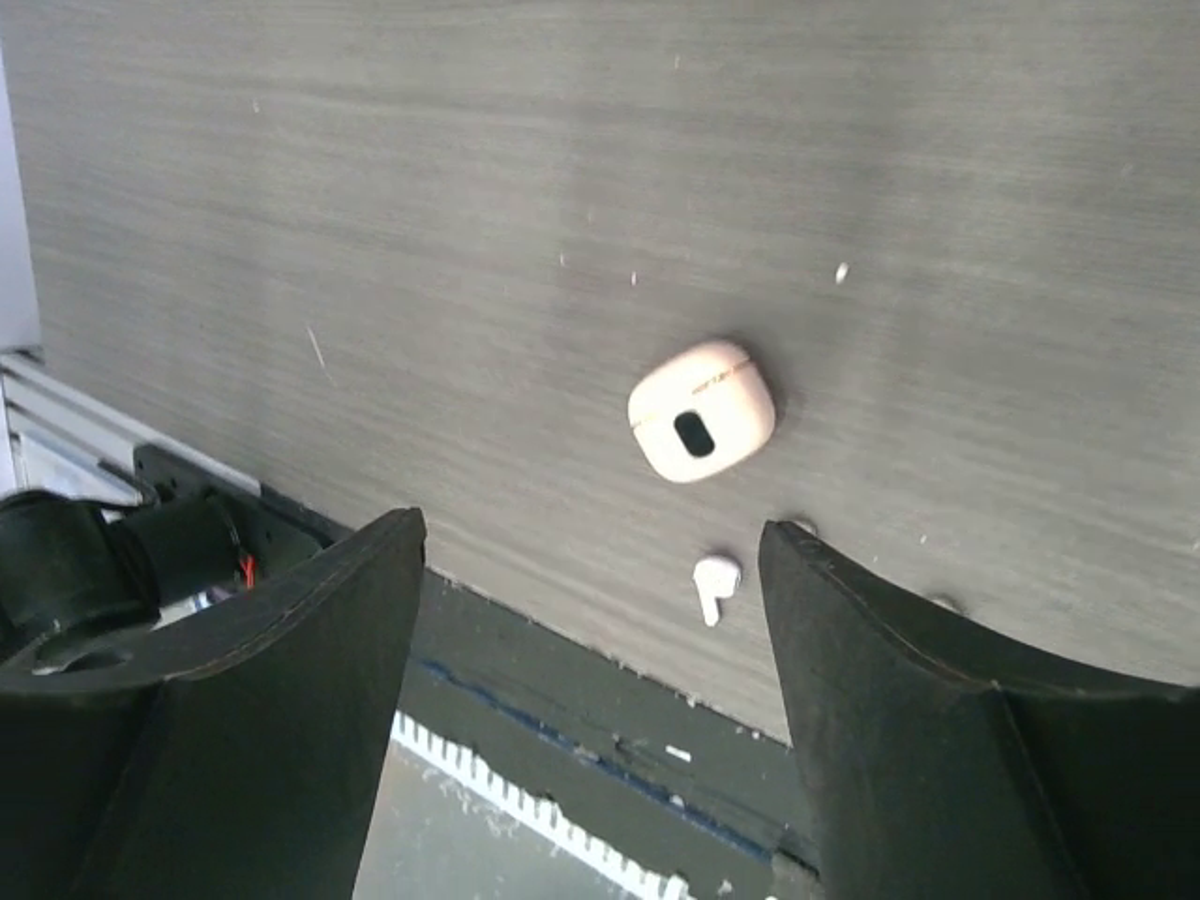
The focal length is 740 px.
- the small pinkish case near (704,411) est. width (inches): 2
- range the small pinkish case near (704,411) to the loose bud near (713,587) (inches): 3
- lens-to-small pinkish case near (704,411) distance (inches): 10
